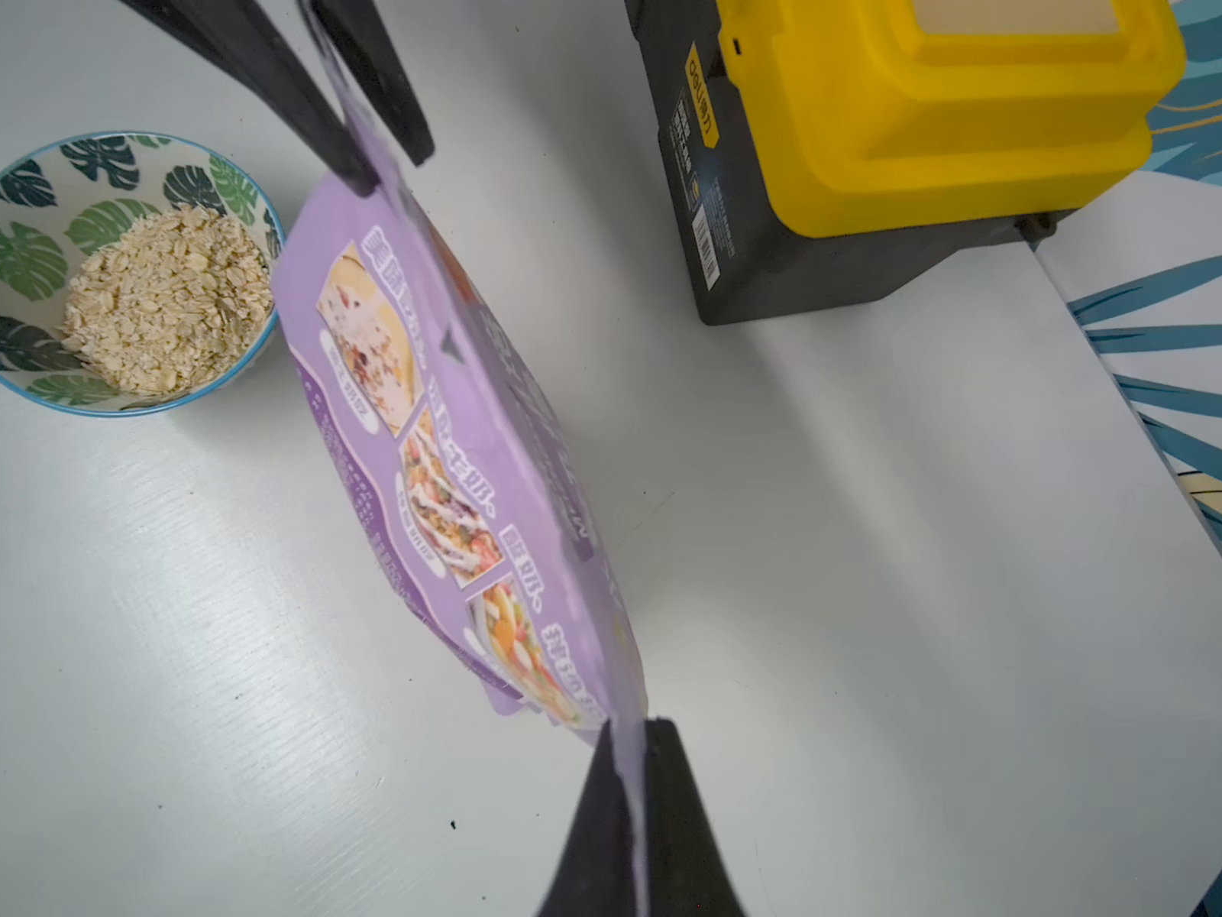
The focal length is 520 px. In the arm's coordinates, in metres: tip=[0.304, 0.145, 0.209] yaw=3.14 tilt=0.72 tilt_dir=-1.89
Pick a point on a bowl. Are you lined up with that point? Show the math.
Bowl: pixel (60, 205)
Spot straight below the gripper: (543, 626)
Gap right in the picture ≈ -0.227 m
Gap up in the picture ≈ 0.177 m
Picture right, in the arm's axes = (cos(yaw), sin(yaw)) = (cos(3.14), sin(3.14)) = (-1.000, 0.002)
Picture up, in the arm's axes = (-sin(yaw), cos(yaw)) = (-0.002, -1.000)
Move = gap right × picture right + gap up × picture up = -0.227 × (-1.000, 0.002) + 0.177 × (-0.002, -1.000) = (0.227, -0.177) m
New position = tip + move = (0.304, 0.145) + (0.227, -0.177) = (0.531, -0.032) m
Length of the move = √(0.227² + (-0.177)²) = 0.288 m
Lined up (within 0.02 m)? 0.288 ≥ 0.02, so no
